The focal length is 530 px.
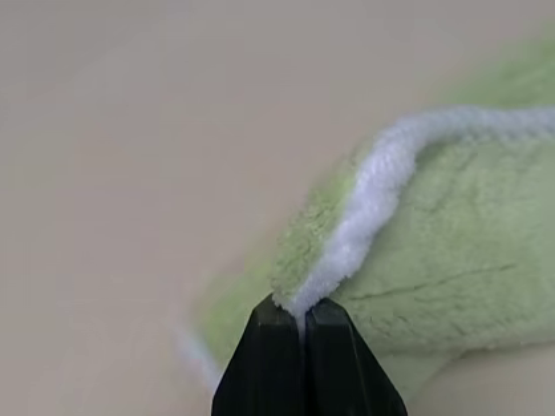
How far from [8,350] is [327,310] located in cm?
19.0

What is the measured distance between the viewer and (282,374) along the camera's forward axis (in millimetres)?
86

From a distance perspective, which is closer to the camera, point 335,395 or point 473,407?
point 335,395

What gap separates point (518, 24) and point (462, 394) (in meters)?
0.181

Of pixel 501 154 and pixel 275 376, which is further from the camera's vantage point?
pixel 501 154

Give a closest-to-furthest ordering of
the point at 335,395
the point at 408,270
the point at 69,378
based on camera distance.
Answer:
1. the point at 335,395
2. the point at 408,270
3. the point at 69,378

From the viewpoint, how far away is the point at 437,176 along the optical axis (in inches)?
6.47

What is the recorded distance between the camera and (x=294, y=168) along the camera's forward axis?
0.248 meters

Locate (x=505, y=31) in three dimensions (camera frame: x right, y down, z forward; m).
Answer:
(0.108, -0.083, 0.263)

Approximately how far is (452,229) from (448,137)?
2.8cm

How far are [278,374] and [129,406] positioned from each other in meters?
0.141

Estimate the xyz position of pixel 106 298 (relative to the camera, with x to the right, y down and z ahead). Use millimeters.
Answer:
(-79, 42, 235)

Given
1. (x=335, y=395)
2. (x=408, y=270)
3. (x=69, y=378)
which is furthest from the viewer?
(x=69, y=378)

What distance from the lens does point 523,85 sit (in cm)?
20.7

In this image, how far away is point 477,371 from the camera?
173 mm

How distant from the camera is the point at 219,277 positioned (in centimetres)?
22.3

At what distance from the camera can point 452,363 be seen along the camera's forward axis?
169 mm

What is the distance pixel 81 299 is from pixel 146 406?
0.066 meters

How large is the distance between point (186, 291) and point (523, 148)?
5.52 inches

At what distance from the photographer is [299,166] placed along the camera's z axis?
9.74 inches

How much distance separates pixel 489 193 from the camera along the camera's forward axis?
167mm

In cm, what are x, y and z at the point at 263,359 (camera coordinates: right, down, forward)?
(-0.2, 2.7, 9.0)

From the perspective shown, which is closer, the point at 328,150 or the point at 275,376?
the point at 275,376
